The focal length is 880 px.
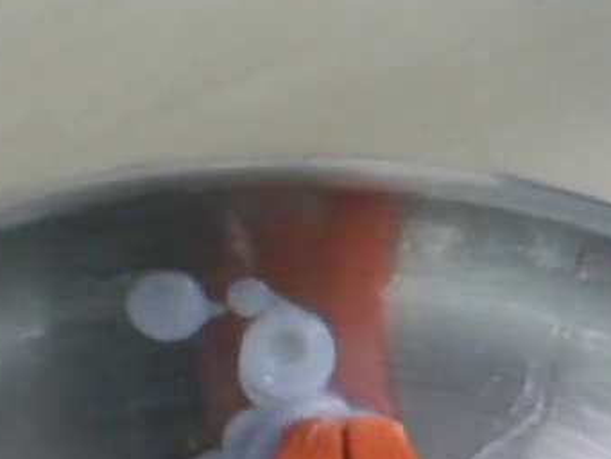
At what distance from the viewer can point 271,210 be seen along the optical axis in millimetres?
112

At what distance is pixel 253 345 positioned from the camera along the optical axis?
0.382 feet

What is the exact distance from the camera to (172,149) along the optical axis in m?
0.117

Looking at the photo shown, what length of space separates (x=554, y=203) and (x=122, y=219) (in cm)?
5.5

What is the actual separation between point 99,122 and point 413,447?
6.1 centimetres

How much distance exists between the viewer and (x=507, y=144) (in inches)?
4.78

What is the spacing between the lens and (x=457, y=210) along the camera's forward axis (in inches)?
4.44

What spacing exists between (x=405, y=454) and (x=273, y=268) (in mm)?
29

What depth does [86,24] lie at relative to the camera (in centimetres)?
11.5

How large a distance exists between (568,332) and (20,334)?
0.239ft

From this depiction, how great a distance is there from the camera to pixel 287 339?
0.117 m

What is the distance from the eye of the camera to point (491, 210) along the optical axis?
11.3 cm

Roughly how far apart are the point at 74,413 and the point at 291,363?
1.13 inches

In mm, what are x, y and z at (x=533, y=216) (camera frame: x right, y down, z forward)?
(29, -2, 113)

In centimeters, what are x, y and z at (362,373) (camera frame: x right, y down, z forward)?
(0.8, 2.0, 11.9)

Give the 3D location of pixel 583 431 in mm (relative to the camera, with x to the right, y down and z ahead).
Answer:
(40, 29, 124)

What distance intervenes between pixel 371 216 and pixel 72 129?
1.59 inches

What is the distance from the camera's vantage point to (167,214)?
112 millimetres
